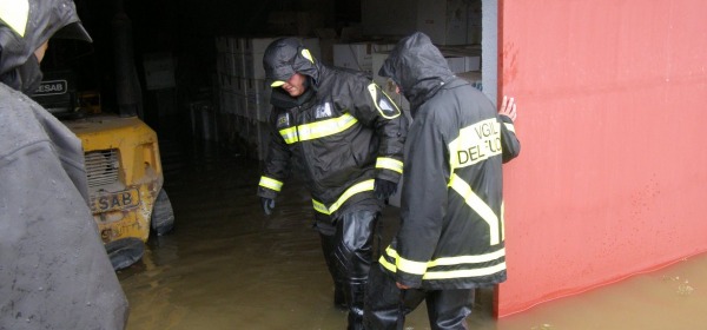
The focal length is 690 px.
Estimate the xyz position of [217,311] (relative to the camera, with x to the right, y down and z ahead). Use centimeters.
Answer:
(-91, 98, 466)

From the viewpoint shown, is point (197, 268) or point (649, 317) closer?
point (649, 317)

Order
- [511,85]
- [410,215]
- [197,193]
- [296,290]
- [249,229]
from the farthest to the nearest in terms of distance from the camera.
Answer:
[197,193] > [249,229] > [296,290] > [511,85] > [410,215]

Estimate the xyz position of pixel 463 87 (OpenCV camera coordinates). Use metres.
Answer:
(0.50, -0.35, 3.13)

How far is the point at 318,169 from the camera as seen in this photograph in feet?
13.5

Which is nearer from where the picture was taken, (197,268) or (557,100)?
(557,100)

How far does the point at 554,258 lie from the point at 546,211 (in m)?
0.35

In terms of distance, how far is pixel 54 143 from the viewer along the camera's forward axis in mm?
1427

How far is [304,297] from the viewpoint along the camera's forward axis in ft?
15.9

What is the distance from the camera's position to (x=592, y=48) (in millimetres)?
4344

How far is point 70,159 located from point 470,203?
6.63 ft

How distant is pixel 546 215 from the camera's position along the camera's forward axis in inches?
173

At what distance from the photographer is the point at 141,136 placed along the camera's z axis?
5766mm

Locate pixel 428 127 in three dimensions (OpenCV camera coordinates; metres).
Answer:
(0.32, -0.16, 2.99)

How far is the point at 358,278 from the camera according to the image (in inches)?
158

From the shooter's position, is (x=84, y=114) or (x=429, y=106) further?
(x=84, y=114)

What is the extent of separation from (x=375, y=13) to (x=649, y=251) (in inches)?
197

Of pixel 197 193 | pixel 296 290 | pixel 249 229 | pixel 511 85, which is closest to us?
pixel 511 85

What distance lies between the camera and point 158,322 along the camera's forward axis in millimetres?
4535

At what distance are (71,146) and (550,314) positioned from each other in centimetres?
364

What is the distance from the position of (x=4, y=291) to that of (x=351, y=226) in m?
2.83

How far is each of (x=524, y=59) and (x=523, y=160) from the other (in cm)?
61

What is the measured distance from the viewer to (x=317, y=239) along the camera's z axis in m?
6.11
